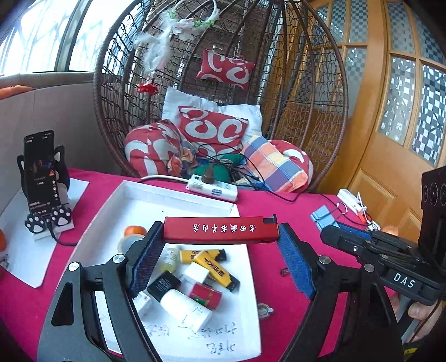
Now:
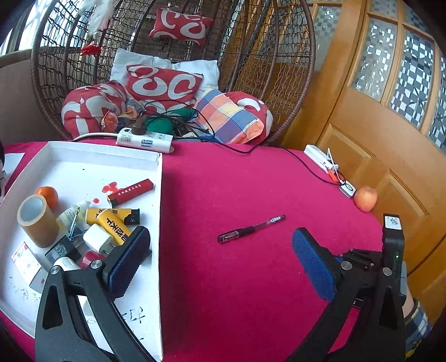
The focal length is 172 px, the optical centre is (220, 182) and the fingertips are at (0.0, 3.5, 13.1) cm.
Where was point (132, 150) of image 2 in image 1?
[206, 199]
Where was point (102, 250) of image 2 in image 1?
[203, 282]
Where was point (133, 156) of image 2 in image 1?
[209, 204]
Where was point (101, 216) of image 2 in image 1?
[199, 256]
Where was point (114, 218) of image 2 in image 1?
[210, 258]
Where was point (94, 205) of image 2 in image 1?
[184, 246]
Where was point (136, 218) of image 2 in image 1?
[223, 256]
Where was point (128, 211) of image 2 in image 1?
[217, 251]
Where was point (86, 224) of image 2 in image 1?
[182, 261]
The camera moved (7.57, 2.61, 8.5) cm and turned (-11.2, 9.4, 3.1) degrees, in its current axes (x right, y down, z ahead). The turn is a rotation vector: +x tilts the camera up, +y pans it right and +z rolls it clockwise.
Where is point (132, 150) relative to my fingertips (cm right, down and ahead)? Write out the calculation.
Match in image 1: (206, 199)
Lens distortion: too large to triangulate
Depth by eye ≈ 27.4 cm
Right of the camera ≈ -15.6 cm
Down from the camera ≈ -5.6 cm
Offset = (right, down, depth) - fingertips = (-15.6, -5.6, 27.4) - (0.0, 3.5, 13.1) = (-15.6, -9.1, 14.3) cm
Would closing now pinch that exact spot? no
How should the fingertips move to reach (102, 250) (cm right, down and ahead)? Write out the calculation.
Match in image 1: (203, 282)
Lens distortion: too large to triangulate
Depth by eye ≈ 14.6 cm
Right of the camera ≈ -13.1 cm
Down from the camera ≈ 7.6 cm
Offset = (right, down, depth) - fingertips = (-13.1, 7.6, 14.6) - (0.0, 3.5, 13.1) = (-13.1, 4.1, 1.5) cm
Would closing now pinch that exact spot? no
